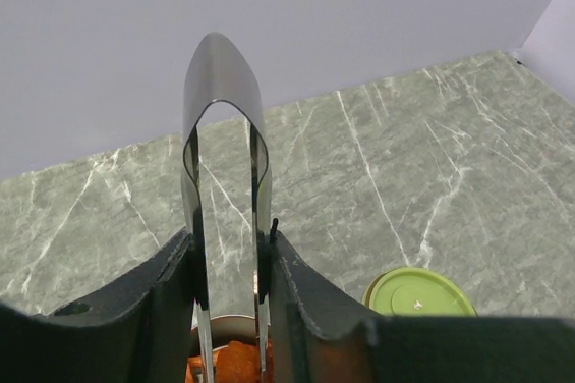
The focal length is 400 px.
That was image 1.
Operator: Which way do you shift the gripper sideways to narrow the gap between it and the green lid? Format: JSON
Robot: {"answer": "right"}
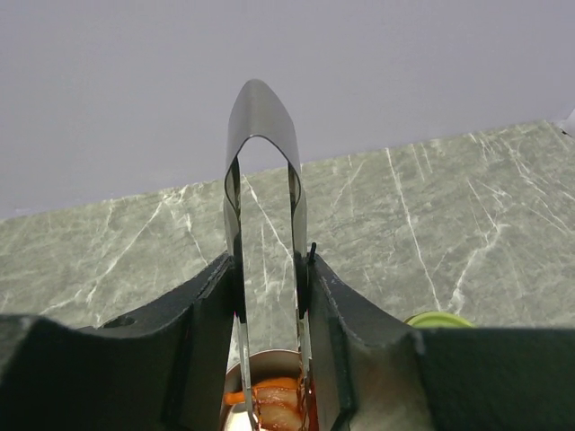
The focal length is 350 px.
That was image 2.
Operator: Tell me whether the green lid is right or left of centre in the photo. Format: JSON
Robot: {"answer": "right"}
